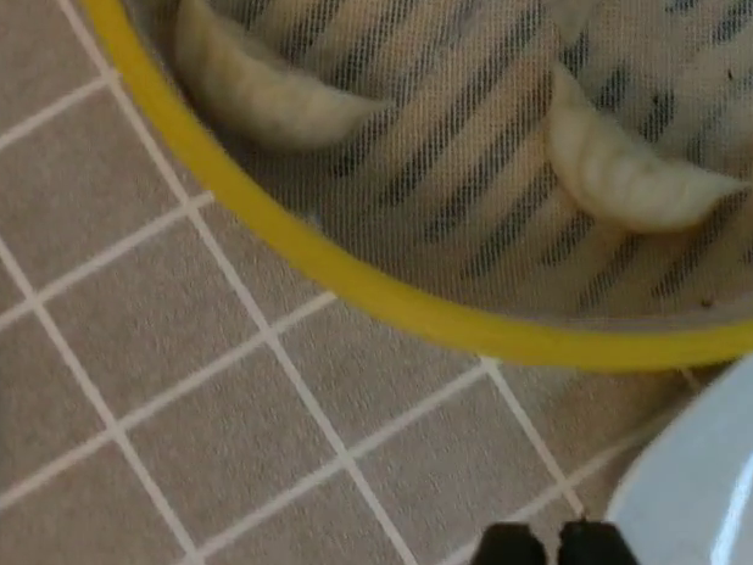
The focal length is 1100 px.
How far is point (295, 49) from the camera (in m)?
0.277
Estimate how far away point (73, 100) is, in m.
0.300
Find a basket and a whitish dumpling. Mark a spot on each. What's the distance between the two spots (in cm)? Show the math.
Basket: pixel (422, 214), depth ≈ 27.6 cm
Whitish dumpling: pixel (650, 193), depth ≈ 28.2 cm
Difference across the image ≈ 5.8 cm
Depth difference = 28.2 - 27.6 = 0.6 cm
Distance = √(difference across the image² + depth difference²) = √(5.8² + 0.6²) = 5.8 cm
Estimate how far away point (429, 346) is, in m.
0.307
